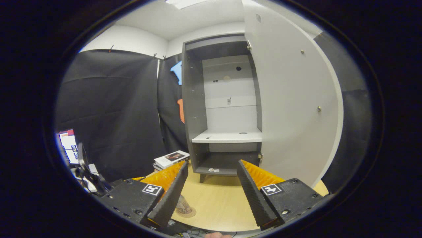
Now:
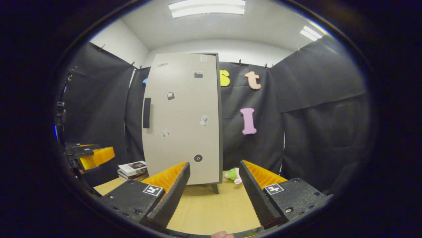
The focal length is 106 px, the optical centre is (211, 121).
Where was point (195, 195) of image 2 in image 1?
[234, 185]
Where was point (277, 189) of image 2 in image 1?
on the gripper
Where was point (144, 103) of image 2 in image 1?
[178, 91]
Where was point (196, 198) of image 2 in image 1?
[237, 190]
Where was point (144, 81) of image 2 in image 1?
[172, 69]
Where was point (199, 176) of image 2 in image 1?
hidden
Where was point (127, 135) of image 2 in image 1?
[162, 125]
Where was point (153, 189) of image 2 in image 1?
on the gripper
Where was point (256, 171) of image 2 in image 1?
on the gripper
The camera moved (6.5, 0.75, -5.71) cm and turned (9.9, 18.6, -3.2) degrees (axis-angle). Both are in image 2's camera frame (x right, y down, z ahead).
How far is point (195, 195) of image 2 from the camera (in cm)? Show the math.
Same point in image 1: (234, 185)
Lens distortion: too large to triangulate
Depth: about 49.1 cm
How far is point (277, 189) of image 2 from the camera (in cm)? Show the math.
Same point in image 1: it moves with the camera, so can't triangulate
Depth: about 5.9 cm
